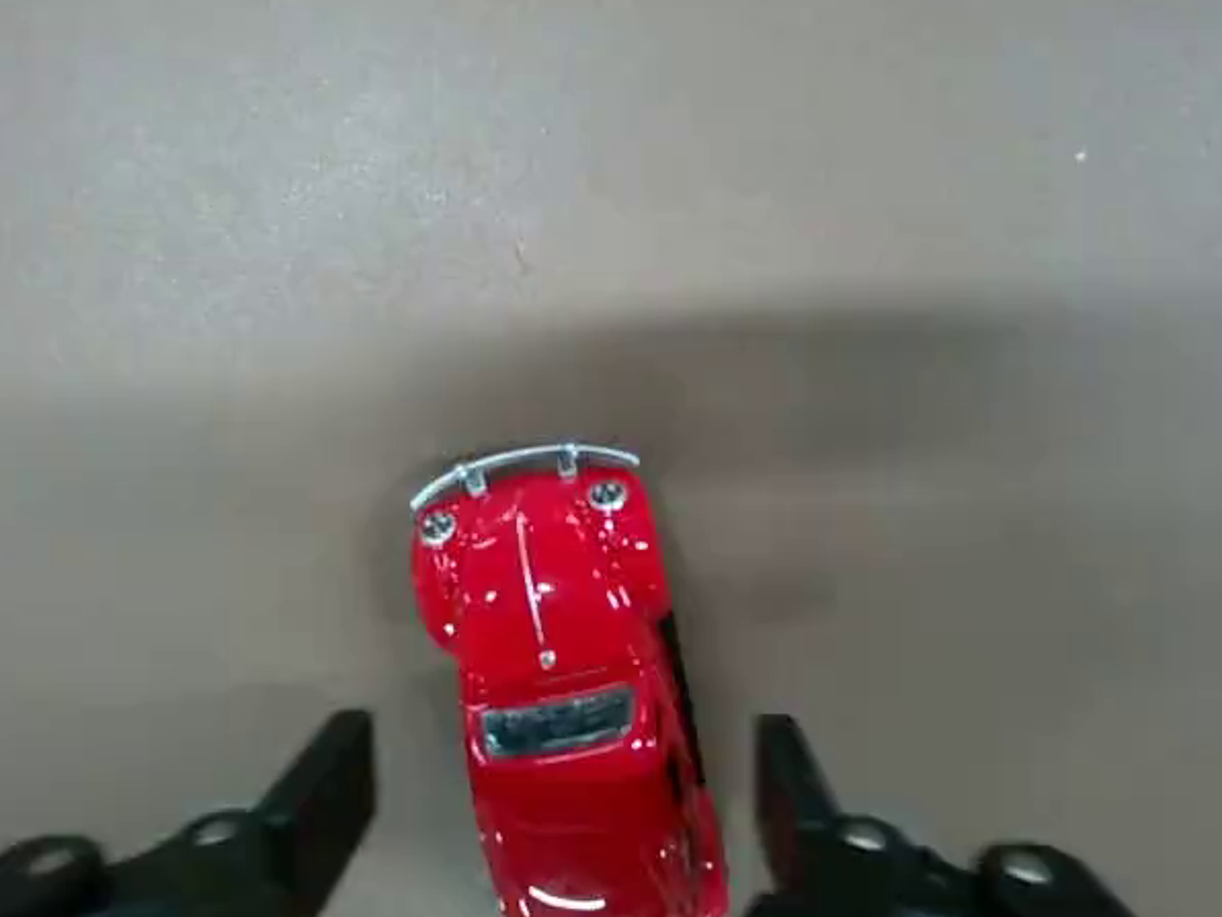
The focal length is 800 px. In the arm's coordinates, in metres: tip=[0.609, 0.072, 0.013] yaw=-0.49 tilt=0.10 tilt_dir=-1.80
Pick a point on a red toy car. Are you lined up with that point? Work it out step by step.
Red toy car: at (566, 735)
Spot straight below the gripper: (568, 737)
Gap right in the image: about 0.001 m
Gap up in the image: about 0.014 m
Image right, in the arm's axes = (cos(yaw), sin(yaw)) = (cos(-0.49), sin(-0.49)) = (0.882, -0.471)
Image up, in the arm's axes = (-sin(yaw), cos(yaw)) = (0.471, 0.882)
Move = gap right * image right + gap up * image up = 0.001 * (0.882, -0.471) + 0.014 * (0.471, 0.882) = (0.007, 0.012) m
Target = tip + move = (0.609, 0.072) + (0.007, 0.012) = (0.616, 0.084) m
Length of the move = sqrt(0.007^2 + 0.012^2) = 0.014 m
Lined up (within 0.02 m)? 0.014 < 0.02, so yes
